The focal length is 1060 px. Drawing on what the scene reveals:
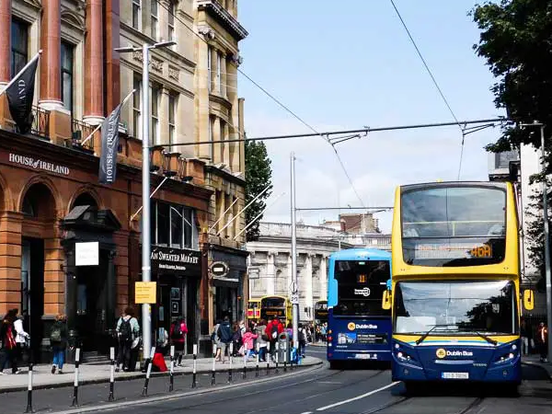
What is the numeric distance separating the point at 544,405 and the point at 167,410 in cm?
707

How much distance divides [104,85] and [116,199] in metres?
4.22

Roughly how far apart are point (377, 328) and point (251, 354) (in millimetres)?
19240

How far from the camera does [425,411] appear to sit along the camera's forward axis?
1837 centimetres

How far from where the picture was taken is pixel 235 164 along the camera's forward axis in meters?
55.7

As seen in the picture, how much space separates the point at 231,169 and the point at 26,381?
30.4 m

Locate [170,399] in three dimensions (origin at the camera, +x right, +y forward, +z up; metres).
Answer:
(-2.12, 21.49, -3.87)

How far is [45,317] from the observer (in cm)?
3323

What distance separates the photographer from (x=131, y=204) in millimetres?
39283

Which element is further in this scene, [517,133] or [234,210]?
[234,210]

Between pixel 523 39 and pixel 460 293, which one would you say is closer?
pixel 460 293

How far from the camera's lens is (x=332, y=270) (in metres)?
35.3

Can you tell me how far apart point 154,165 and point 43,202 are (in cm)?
916

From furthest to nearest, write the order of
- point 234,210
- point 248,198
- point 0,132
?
1. point 248,198
2. point 234,210
3. point 0,132

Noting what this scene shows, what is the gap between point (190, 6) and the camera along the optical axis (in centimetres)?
4836

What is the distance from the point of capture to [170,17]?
151 feet

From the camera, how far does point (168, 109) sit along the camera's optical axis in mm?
45737

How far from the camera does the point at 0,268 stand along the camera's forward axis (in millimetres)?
30844

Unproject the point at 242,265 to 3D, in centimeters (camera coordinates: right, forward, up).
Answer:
(-172, 5464, -299)

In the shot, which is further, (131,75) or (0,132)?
(131,75)

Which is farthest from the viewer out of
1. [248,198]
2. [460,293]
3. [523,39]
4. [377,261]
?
[248,198]

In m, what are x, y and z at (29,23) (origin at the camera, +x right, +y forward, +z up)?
(-7.79, 33.66, 5.81)

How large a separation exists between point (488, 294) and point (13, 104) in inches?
596
